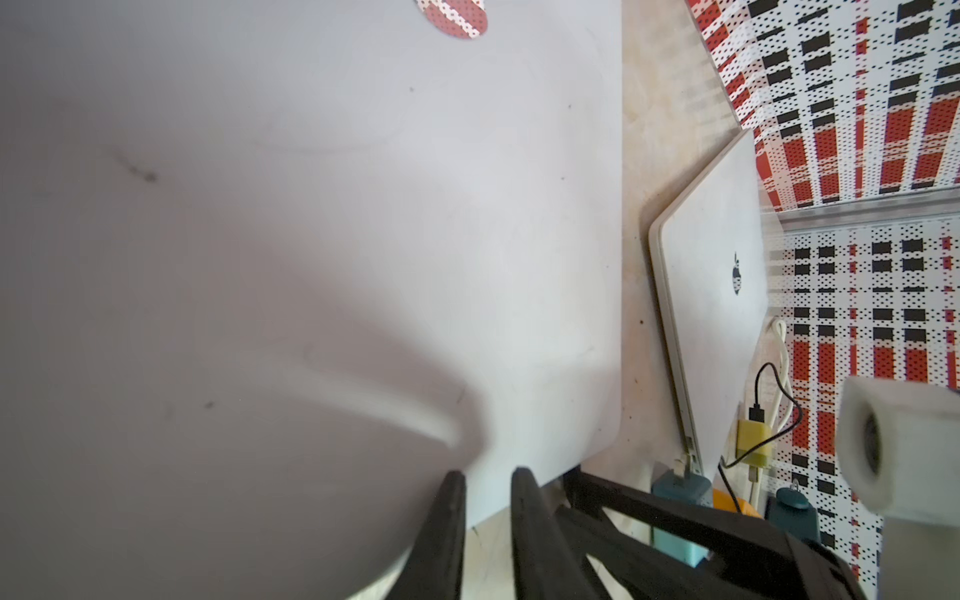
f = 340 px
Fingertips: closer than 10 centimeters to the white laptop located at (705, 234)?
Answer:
No
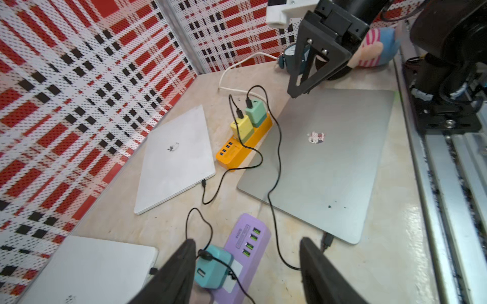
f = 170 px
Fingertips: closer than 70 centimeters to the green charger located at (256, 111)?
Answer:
Yes
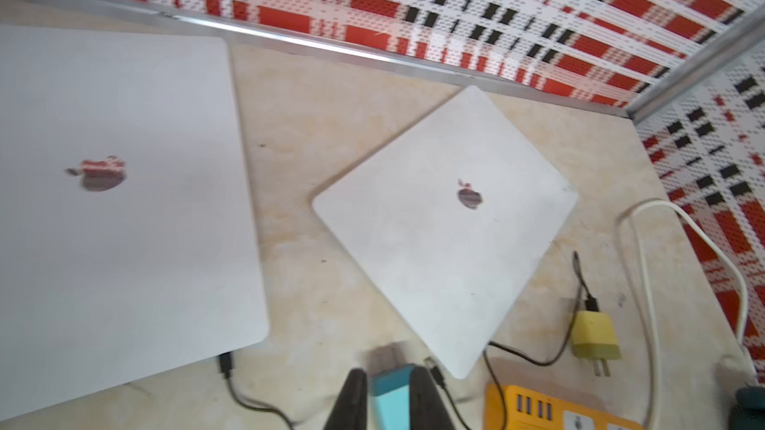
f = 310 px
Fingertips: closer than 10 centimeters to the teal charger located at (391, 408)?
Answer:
No
